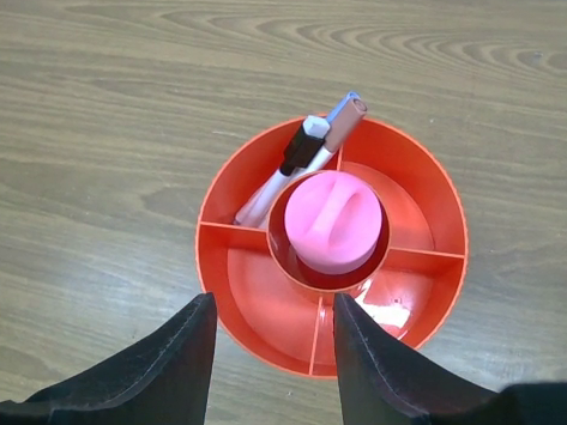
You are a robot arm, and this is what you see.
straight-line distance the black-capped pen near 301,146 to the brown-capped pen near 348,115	3.3 cm.
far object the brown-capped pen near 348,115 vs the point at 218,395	The point at 218,395.
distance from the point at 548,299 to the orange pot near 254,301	20.4 cm.
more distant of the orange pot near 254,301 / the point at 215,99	The point at 215,99.
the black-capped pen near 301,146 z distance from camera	26.6 cm.
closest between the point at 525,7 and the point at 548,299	The point at 548,299.
